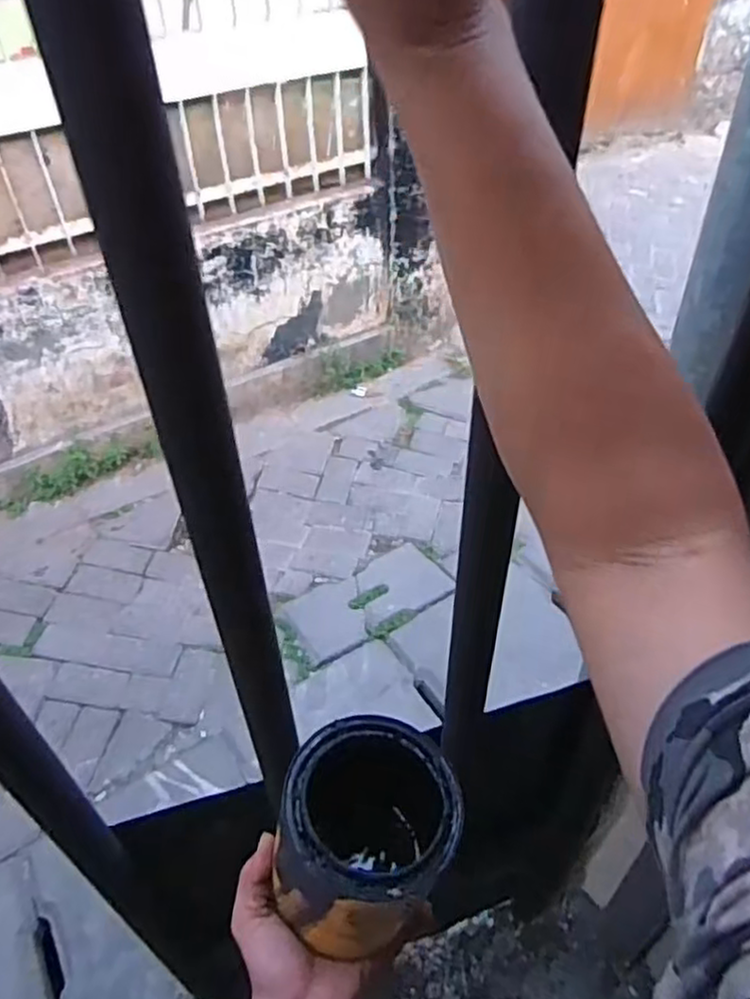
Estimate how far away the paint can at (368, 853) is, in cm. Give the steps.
Edges: (365, 715), (365, 960)
Physical size: about 16.0 cm
Size in the image = 960 - 715 = 245 px
Focal length: about 690 px
Depth = focal length * physical size / size in the image = 690 * 16.0 / 245 = 45.1 cm
